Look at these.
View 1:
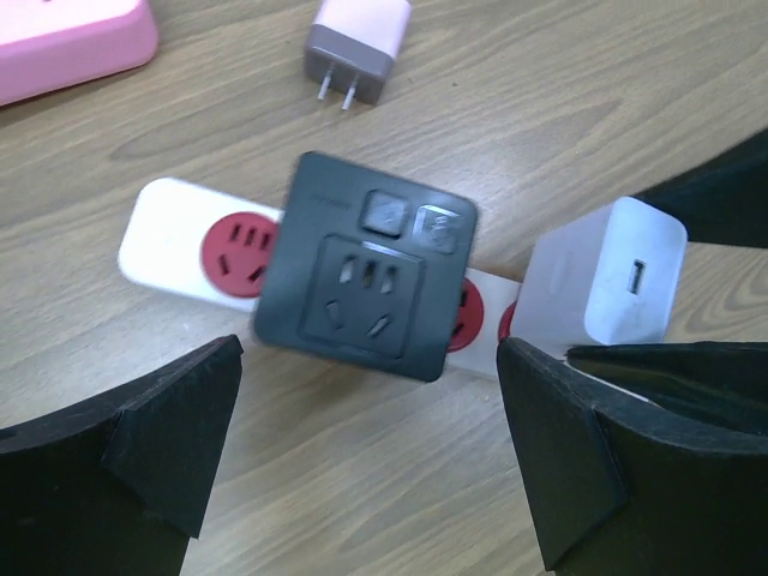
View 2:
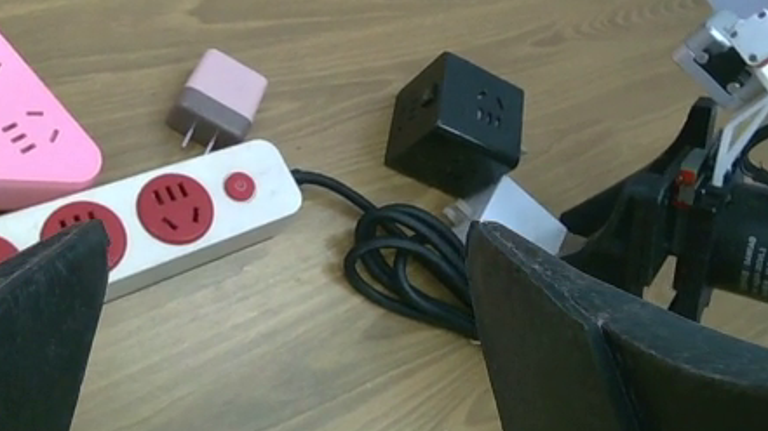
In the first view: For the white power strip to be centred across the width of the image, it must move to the right.
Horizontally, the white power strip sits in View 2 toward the left.
